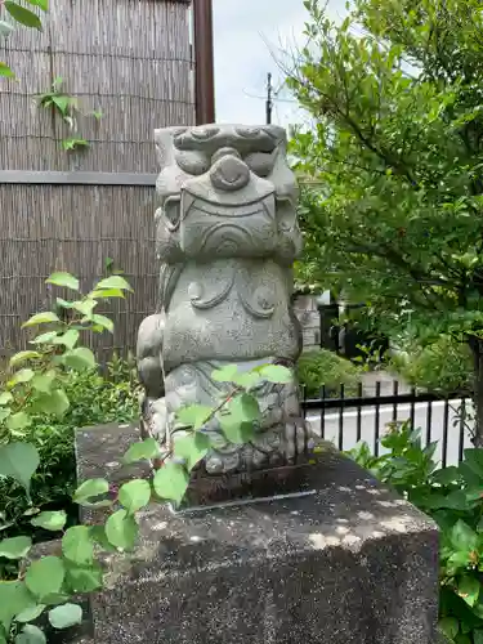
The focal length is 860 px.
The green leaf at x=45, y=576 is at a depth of 125 centimetres.
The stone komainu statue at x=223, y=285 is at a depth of 169 centimetres.
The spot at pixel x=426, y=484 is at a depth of 190 centimetres.
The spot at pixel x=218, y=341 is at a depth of 168 centimetres.
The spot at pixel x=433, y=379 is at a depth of 216 centimetres.
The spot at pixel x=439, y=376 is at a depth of 217 centimetres.
